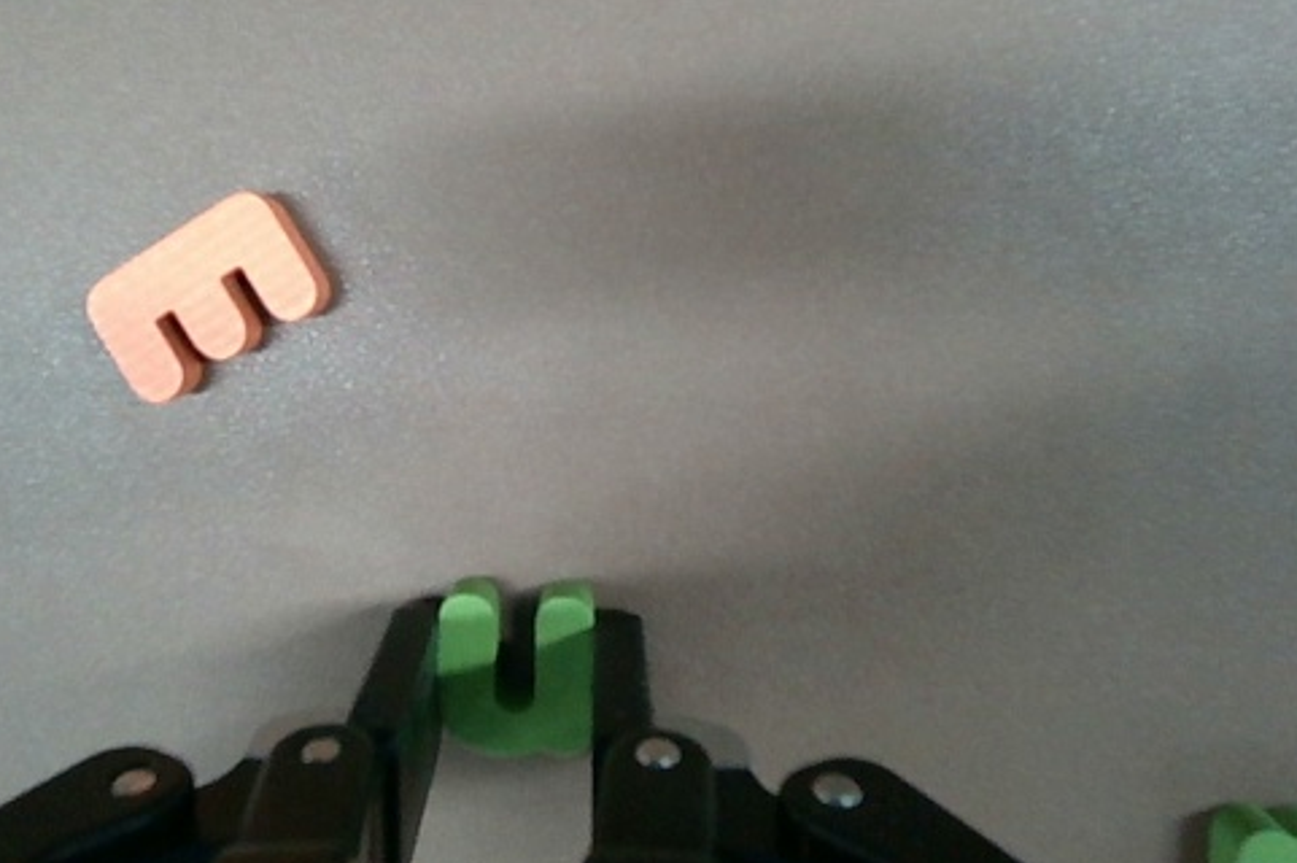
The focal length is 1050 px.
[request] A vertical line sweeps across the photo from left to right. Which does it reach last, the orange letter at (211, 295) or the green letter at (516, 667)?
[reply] the green letter
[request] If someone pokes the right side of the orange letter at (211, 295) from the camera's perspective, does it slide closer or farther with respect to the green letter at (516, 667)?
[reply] farther
